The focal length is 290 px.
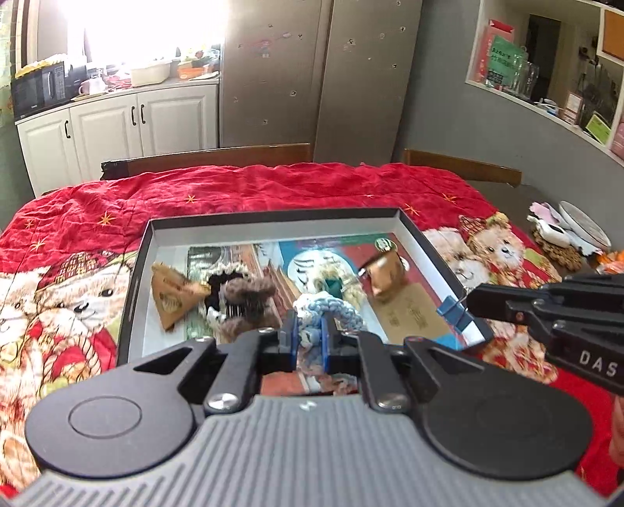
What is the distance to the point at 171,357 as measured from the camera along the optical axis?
0.265 feet

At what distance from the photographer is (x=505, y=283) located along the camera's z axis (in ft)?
1.104

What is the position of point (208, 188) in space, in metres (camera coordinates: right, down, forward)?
(-0.155, -0.092, 0.419)

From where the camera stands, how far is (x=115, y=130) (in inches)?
49.62

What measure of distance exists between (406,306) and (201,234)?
0.239 metres

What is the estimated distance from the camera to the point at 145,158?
0.516 metres

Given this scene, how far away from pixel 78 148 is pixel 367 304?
1.813 m

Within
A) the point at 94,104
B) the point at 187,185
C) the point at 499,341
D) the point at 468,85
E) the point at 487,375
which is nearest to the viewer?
the point at 487,375

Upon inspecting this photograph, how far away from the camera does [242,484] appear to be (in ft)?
0.116

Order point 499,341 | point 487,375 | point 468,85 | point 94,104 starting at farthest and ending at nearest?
point 94,104
point 468,85
point 499,341
point 487,375

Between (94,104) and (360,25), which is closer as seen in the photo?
(360,25)

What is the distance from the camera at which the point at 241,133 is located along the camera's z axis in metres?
1.211

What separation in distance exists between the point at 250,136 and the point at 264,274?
1099 millimetres

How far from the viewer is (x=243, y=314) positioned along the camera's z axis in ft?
0.709

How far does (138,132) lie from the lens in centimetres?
132.4

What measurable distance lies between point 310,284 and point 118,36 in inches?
83.84

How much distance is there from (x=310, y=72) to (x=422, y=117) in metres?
0.613

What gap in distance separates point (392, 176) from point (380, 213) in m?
0.204

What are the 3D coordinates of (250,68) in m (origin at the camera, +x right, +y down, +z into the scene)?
(-0.246, -0.750, 1.029)

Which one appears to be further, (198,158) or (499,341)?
(198,158)

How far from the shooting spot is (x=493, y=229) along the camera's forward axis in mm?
438

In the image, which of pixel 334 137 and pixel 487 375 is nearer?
pixel 487 375

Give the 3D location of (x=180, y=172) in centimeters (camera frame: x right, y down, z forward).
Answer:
(-21.9, -12.9, 44.8)
